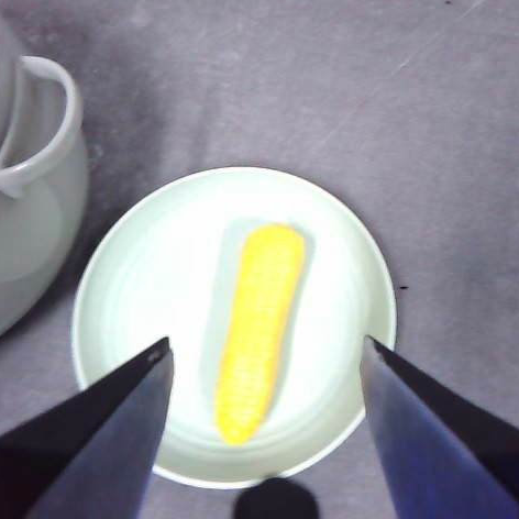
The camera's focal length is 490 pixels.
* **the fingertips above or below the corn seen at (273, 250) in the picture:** Below.
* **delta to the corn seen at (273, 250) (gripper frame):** Right 4 millimetres / down 34 millimetres / forward 166 millimetres.
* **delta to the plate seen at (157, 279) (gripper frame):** Left 74 millimetres / down 65 millimetres / forward 191 millimetres.
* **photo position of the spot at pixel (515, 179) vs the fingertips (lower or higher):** Higher.
